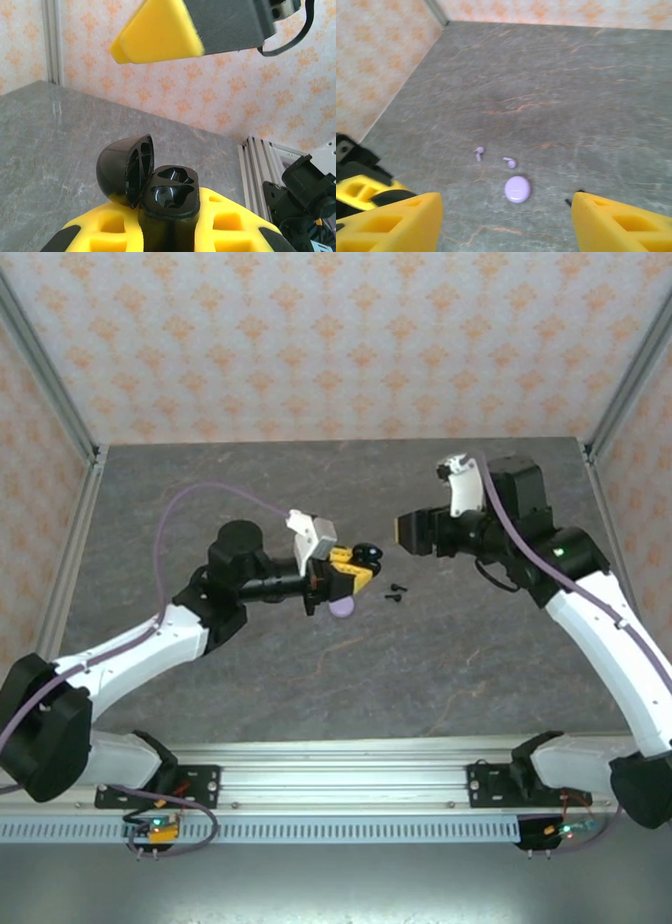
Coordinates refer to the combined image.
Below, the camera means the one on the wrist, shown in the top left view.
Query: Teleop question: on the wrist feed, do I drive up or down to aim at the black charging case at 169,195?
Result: Up
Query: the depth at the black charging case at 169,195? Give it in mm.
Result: Roughly 82 mm
